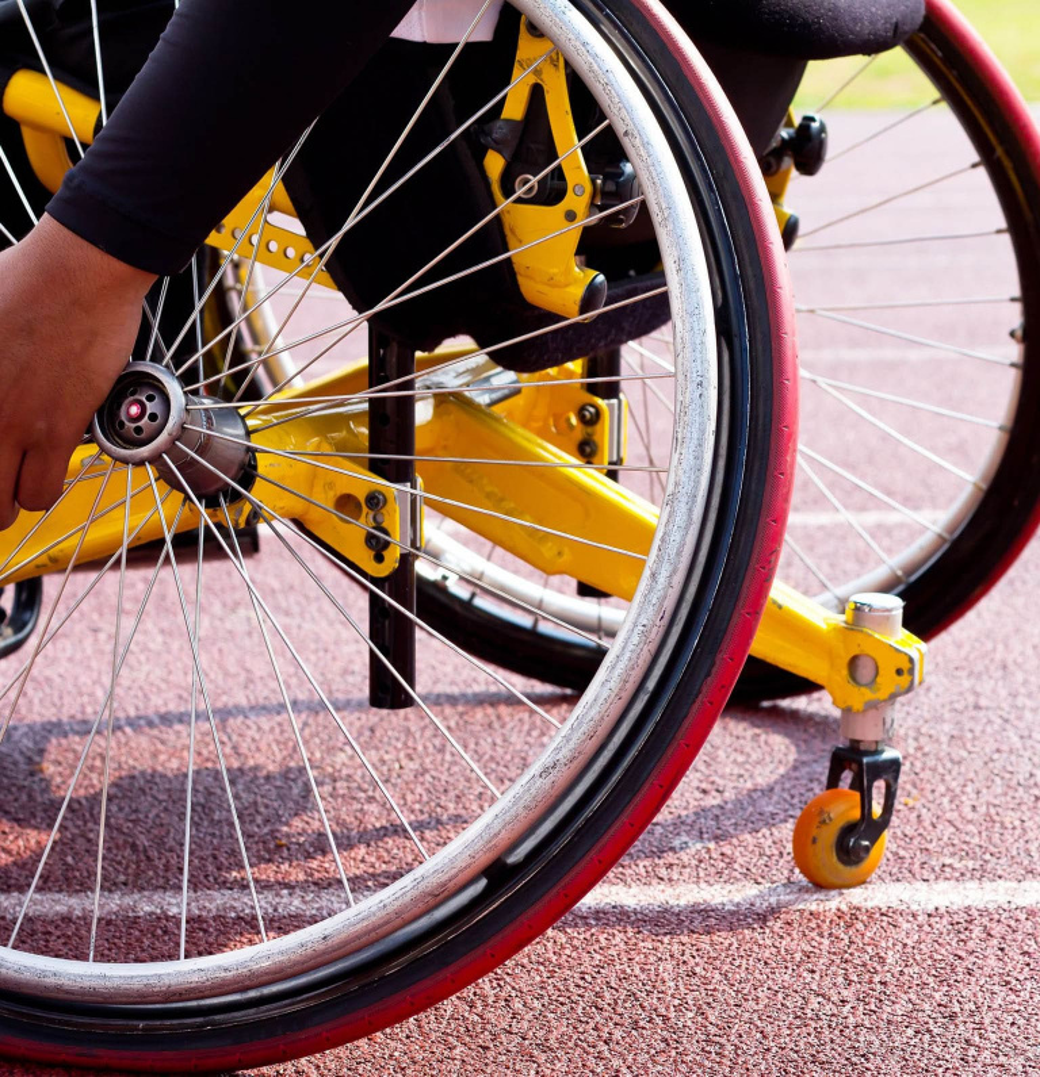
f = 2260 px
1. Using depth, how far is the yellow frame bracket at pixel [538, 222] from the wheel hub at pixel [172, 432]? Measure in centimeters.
21.2
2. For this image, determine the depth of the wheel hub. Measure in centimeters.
111.7
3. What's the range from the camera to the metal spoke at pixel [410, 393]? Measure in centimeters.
116.7
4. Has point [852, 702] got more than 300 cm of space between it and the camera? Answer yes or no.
no
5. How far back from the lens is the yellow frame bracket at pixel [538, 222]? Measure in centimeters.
113.9
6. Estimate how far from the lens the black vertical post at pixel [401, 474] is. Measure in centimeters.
122.2
